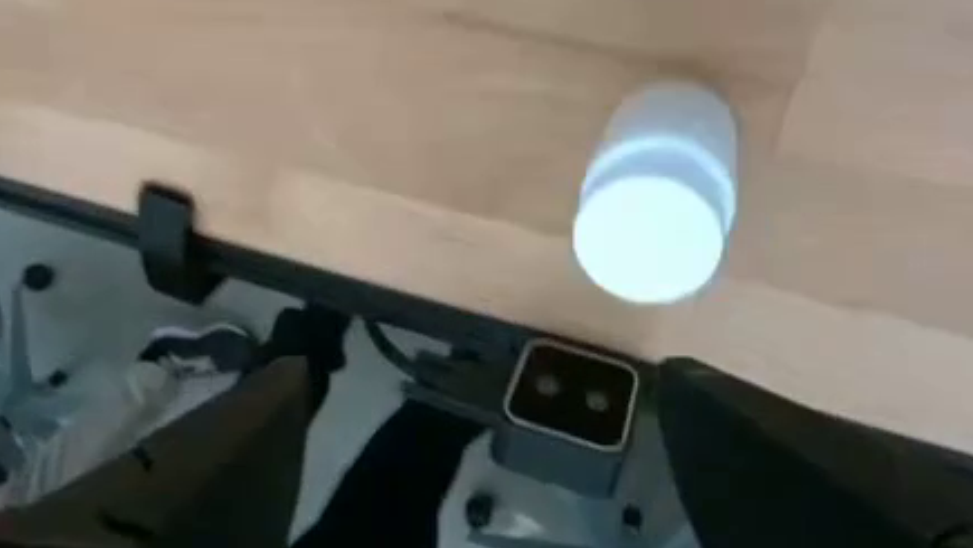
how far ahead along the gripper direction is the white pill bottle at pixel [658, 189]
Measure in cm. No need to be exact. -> 7 centimeters
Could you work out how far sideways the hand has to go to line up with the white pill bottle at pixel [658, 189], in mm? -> 47 millimeters right
